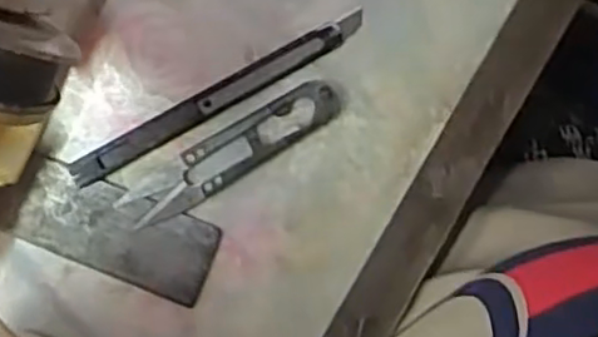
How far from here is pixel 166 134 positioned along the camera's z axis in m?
0.342

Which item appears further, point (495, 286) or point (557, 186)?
point (557, 186)

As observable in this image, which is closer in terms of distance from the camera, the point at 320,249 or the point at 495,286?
the point at 495,286

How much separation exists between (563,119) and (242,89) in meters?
0.260

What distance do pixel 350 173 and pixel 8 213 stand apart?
0.493 feet

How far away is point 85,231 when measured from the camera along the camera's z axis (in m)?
0.350

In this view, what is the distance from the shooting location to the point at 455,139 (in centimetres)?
36.0

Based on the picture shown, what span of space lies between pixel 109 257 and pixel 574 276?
18.7cm

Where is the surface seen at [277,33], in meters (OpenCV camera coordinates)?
(-0.009, -0.057, 0.344)

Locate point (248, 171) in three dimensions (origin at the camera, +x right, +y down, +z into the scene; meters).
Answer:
(-0.022, 0.001, 0.349)

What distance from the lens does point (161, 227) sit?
1.153 feet

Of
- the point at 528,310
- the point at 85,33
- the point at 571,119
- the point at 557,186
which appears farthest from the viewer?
the point at 571,119

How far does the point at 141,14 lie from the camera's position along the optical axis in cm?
33.7

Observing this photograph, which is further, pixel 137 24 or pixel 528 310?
pixel 137 24

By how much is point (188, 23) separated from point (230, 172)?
65mm

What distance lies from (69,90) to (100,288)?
8.8 cm

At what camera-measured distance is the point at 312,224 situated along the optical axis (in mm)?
360

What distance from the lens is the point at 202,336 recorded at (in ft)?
1.199

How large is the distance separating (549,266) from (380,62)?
0.109 meters

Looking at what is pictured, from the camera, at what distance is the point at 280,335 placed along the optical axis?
14.48 inches

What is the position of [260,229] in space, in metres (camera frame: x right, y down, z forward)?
(-0.017, 0.027, 0.358)

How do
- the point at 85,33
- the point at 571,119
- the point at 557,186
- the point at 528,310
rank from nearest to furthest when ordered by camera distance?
the point at 528,310 → the point at 85,33 → the point at 557,186 → the point at 571,119

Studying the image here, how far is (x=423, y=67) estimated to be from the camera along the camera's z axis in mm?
353
